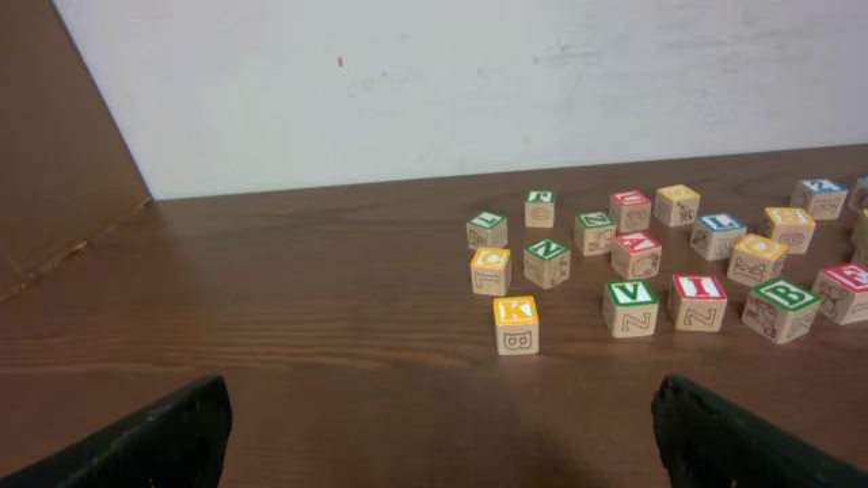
Q1. What's the yellow-faced cube near (517, 319)'s width? Answer in a sentence.
A1. It measures about 3.0 centimeters.

Q2. Which lies at the greater depth: the yellow-faced cube near (517, 319) or the red-faced cube near (638, 251)? Answer in a sentence.
A2. The red-faced cube sits farther back.

